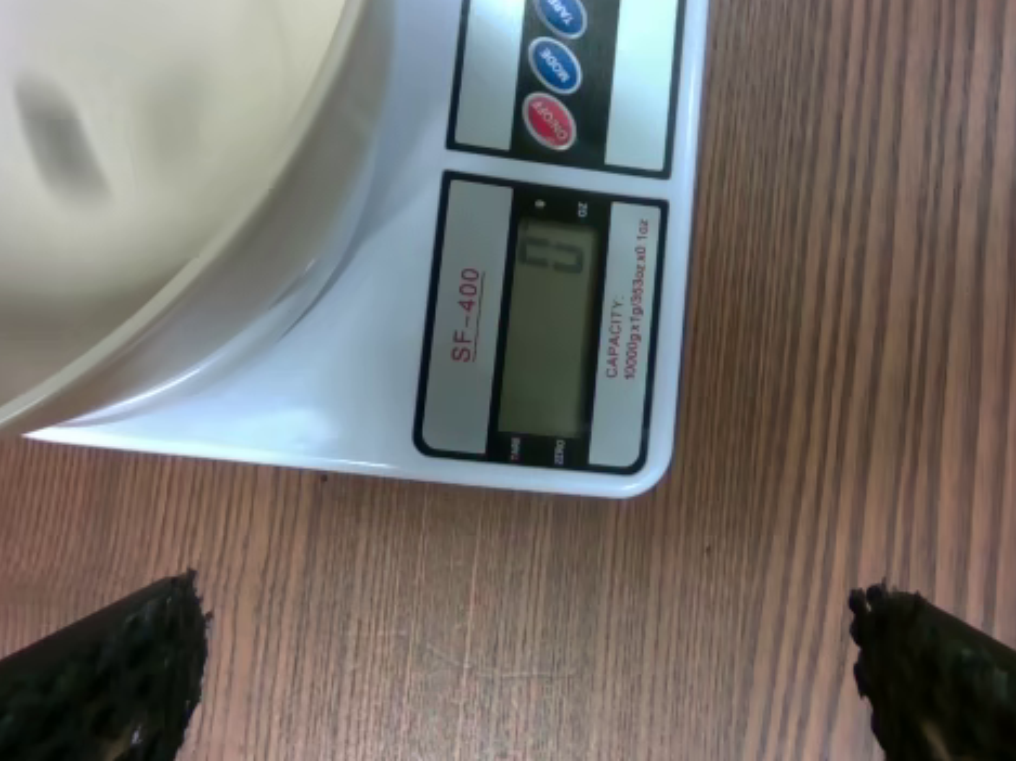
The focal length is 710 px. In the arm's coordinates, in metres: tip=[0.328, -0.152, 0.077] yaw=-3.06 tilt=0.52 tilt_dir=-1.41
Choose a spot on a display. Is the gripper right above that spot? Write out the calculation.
Display: pixel (553, 330)
Spot straight below the gripper: (560, 526)
Error right in the picture ≈ -0.001 m
Error up in the picture ≈ 0.048 m
Picture right, in the arm's axes = (cos(yaw), sin(yaw)) = (cos(-3.06), sin(-3.06)) = (-0.997, -0.082)
Picture up, in the arm's axes = (-sin(yaw), cos(yaw)) = (0.082, -0.997)
Move = error right × picture right + error up × picture up = -0.001 × (-0.997, -0.082) + 0.048 × (0.082, -0.997) = (0.005, -0.048) m
New position = tip + move = (0.328, -0.152) + (0.005, -0.048) = (0.333, -0.200) m
Length of the move = √(0.005² + (-0.048)²) = 0.048 m
Lined up (within 0.02 m)? 0.048 ≥ 0.02, so no
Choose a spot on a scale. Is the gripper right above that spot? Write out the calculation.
Scale: pixel (475, 363)
Spot straight below the gripper: (560, 526)
Error right in the picture ≈ -0.019 m
Error up in the picture ≈ 0.041 m
Picture right, in the arm's axes = (cos(yaw), sin(yaw)) = (cos(-3.06), sin(-3.06)) = (-0.997, -0.082)
Picture up, in the arm's axes = (-sin(yaw), cos(yaw)) = (0.082, -0.997)
Move = error right × picture right + error up × picture up = -0.019 × (-0.997, -0.082) + 0.041 × (0.082, -0.997) = (0.022, -0.039) m
New position = tip + move = (0.328, -0.152) + (0.022, -0.039) = (0.350, -0.191) m
Length of the move = √(0.022² + (-0.039)²) = 0.045 m
Lined up (within 0.02 m)? 0.045 ≥ 0.02, so no
